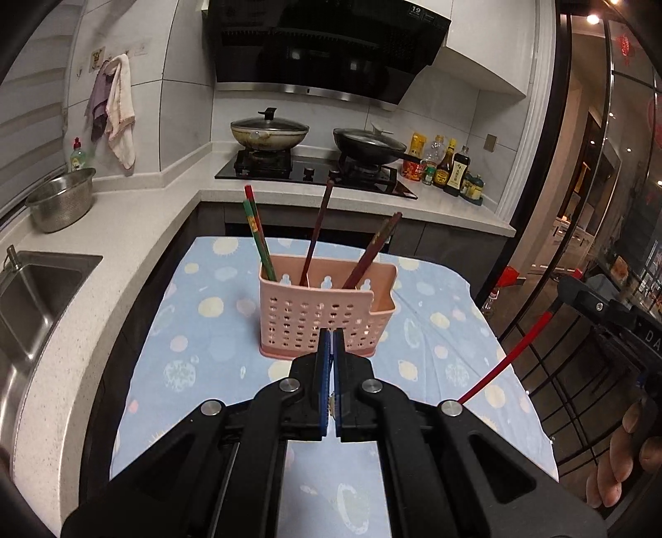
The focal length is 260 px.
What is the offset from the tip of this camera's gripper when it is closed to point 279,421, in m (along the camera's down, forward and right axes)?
(0.010, -0.067, -0.015)

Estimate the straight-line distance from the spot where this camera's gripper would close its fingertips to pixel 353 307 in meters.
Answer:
0.185

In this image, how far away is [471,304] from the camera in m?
0.556

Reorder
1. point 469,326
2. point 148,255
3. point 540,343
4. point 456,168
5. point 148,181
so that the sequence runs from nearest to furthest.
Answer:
point 148,255 < point 469,326 < point 148,181 < point 456,168 < point 540,343

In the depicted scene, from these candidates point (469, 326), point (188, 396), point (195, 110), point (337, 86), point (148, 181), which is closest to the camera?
point (188, 396)

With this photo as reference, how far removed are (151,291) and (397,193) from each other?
0.860 meters

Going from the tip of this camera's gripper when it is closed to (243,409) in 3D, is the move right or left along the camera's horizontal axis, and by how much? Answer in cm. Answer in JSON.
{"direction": "left", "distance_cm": 2.9}

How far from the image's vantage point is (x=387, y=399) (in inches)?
2.77

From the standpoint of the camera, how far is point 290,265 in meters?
0.337

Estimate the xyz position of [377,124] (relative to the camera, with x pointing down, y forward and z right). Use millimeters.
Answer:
(-755, 1167, 242)

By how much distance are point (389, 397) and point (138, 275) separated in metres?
0.467

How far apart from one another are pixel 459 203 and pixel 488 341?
0.805m

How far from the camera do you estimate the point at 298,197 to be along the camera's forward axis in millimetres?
757

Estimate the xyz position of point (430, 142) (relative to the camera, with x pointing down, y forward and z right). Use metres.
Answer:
(-0.710, 1.235, 0.554)

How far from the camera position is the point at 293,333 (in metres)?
0.331

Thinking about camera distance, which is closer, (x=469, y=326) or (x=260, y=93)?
(x=469, y=326)

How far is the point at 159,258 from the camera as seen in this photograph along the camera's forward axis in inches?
17.71

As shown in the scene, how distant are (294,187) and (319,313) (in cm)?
58.1

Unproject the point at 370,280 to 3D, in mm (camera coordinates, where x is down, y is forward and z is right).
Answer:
(17, 372, 56)

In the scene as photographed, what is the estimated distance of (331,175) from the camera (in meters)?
0.881

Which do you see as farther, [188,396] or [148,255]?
[148,255]

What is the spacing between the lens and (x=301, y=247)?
1.899 feet

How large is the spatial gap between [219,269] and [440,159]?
4.090 feet

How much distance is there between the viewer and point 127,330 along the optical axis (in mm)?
336

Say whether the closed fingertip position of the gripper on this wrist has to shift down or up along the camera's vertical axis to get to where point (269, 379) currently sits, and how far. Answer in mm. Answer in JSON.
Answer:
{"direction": "down", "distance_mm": 121}

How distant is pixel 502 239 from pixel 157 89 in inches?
57.90

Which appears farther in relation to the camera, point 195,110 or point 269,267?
point 195,110
